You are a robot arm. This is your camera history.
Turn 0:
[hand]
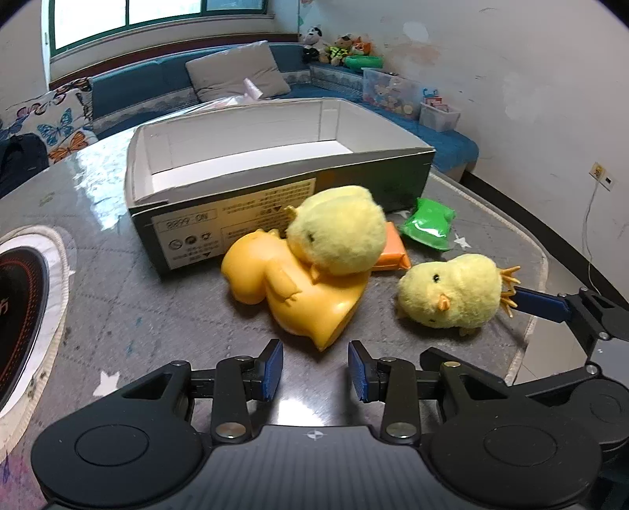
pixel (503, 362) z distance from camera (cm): 19.7
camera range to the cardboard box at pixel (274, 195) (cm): 19.5
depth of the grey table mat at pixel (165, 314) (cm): 19.2
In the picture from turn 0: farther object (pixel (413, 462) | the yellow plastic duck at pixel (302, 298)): yellow plastic duck at pixel (302, 298)
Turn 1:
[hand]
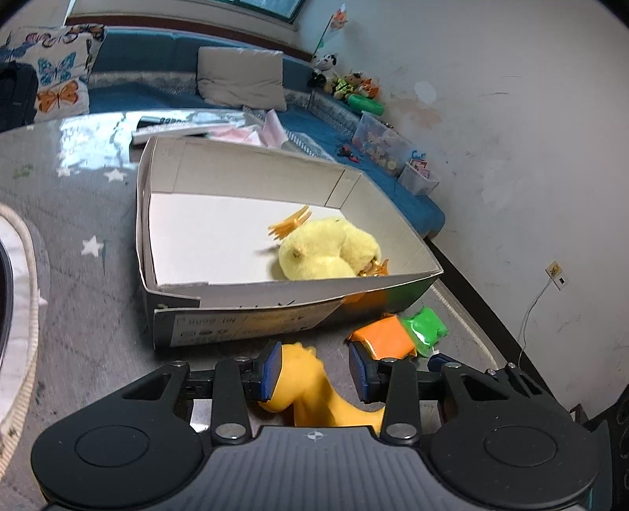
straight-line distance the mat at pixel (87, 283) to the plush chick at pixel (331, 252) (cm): 21.1
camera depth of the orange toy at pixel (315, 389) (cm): 15.5
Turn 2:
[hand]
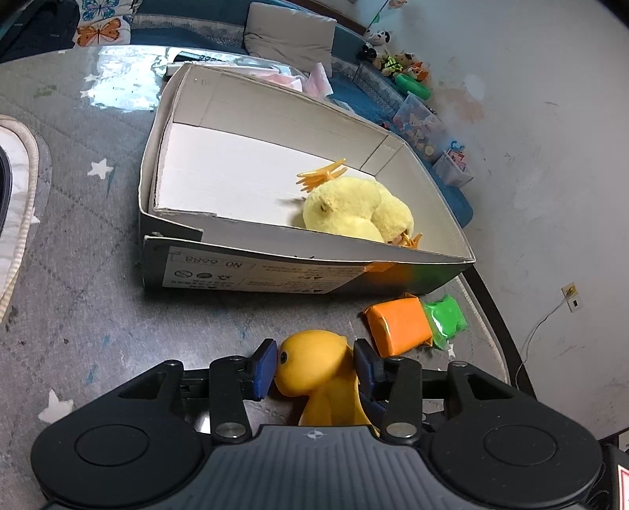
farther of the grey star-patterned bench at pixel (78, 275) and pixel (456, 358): pixel (456, 358)
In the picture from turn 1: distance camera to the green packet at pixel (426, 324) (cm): 30.4
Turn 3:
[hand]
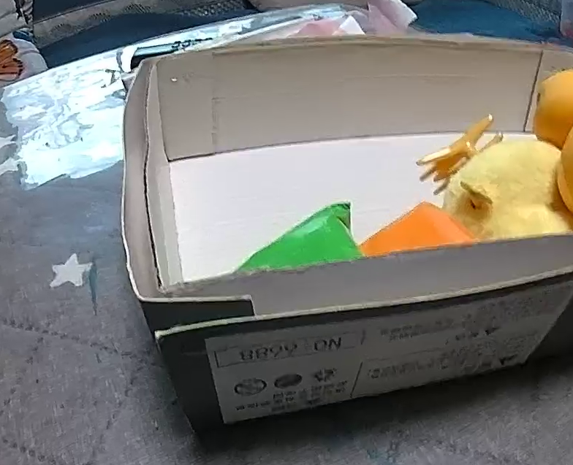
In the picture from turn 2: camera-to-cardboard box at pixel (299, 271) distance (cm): 16.5
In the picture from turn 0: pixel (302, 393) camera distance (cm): 17.0
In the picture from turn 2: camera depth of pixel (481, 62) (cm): 129.7
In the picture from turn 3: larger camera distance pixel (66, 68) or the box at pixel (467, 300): pixel (66, 68)
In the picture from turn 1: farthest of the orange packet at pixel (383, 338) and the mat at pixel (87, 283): orange packet
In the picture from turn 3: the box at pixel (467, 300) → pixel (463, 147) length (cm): 11.4
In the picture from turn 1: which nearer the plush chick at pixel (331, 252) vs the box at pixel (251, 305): box
